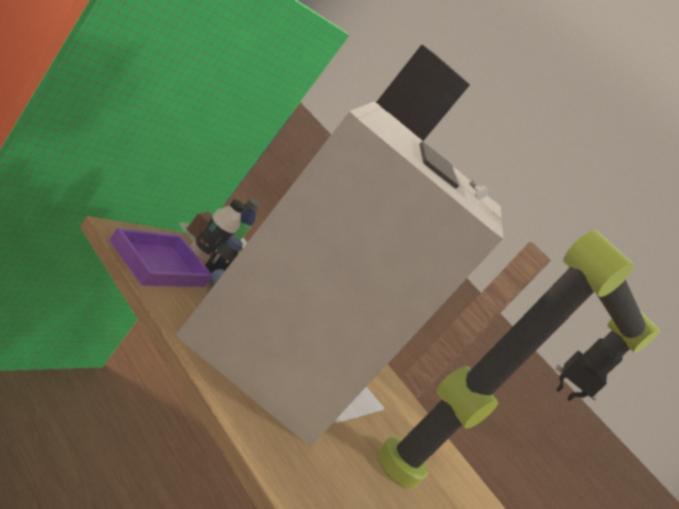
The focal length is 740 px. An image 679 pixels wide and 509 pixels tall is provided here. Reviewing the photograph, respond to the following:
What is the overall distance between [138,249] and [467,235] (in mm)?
635

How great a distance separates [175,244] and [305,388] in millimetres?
445

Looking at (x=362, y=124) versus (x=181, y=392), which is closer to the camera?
(x=362, y=124)

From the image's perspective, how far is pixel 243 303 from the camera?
1.217 metres

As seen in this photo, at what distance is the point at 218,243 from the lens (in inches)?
60.18

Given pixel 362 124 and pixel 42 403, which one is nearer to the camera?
pixel 362 124

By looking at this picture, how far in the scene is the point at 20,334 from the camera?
6.421ft

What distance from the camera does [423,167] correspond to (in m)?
1.152

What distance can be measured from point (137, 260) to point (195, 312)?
166 mm

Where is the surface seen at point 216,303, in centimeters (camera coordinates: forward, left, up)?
(122.6, 20.3, -8.2)

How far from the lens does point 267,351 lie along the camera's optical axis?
1230 mm

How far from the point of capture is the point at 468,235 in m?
1.118

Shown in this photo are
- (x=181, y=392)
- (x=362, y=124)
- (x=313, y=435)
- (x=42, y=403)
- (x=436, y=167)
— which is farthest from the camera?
(x=181, y=392)

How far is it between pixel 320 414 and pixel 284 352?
0.122 metres

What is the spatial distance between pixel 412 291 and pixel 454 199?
15.8 cm

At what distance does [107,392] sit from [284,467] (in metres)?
1.220

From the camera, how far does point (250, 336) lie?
4.033 feet

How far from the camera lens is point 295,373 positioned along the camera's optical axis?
1.231 m

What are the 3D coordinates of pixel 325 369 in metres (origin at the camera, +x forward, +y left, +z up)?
(1.219, 0.024, -0.189)

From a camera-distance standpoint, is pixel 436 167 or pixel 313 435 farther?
pixel 313 435

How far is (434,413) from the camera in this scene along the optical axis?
1.337 meters

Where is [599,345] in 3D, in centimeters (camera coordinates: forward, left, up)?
(168.6, -59.1, -20.6)

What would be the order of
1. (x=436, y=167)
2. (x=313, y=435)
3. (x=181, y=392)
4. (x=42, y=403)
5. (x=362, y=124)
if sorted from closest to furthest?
(x=362, y=124), (x=436, y=167), (x=313, y=435), (x=42, y=403), (x=181, y=392)
